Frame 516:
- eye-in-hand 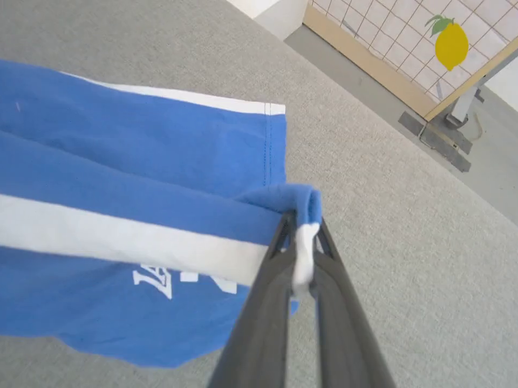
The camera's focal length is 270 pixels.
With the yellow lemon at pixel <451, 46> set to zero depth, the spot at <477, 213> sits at -0.290m.
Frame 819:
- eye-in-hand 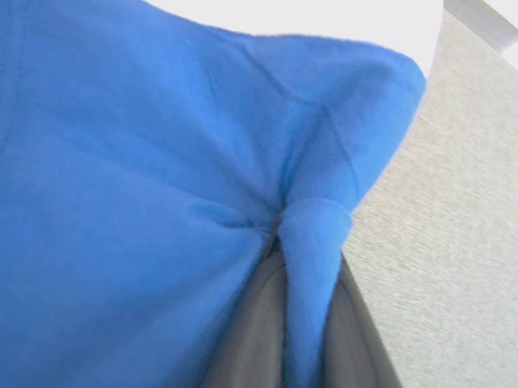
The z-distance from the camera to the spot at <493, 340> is 0.177m.
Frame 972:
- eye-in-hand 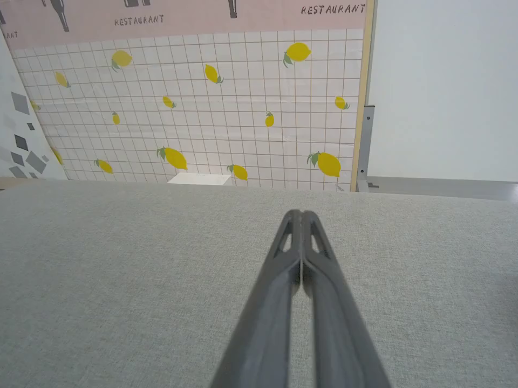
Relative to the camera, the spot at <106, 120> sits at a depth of 1.093m.
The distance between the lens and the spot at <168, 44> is 0.880m.
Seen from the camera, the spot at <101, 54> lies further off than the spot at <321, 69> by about 0.173m.
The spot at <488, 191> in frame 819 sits 0.197m from the camera.
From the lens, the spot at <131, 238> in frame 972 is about 0.364m away.
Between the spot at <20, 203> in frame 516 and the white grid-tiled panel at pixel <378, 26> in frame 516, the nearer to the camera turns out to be the spot at <20, 203> in frame 516.
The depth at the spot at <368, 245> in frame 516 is 0.222m.
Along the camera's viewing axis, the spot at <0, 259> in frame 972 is 0.358m out.
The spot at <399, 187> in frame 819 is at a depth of 0.171m.
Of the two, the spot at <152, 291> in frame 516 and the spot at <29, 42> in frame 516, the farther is the spot at <29, 42> in frame 516.
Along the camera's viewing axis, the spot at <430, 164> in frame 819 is 0.183m out.
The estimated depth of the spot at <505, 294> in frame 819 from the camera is 0.186m.
